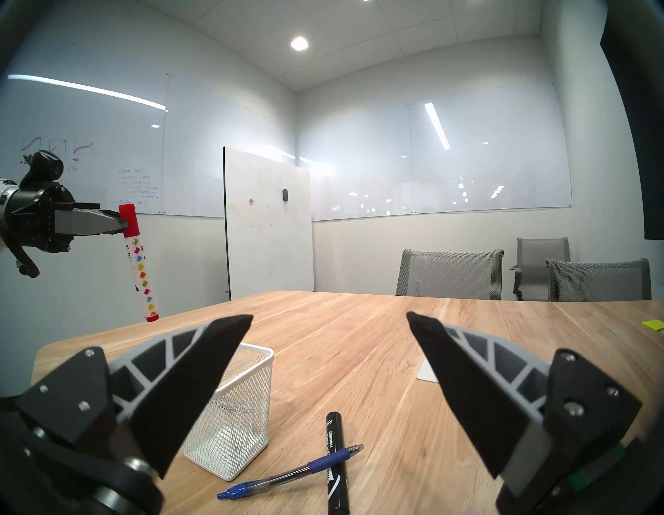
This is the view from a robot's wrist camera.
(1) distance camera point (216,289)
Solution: 2.29 m.
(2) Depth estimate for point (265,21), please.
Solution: 2.01 m.
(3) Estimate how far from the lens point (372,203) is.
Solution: 2.87 m.
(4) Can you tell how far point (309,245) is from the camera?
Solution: 3.04 m.
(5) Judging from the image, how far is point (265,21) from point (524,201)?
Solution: 2.91 m.
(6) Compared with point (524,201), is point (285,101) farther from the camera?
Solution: Yep.
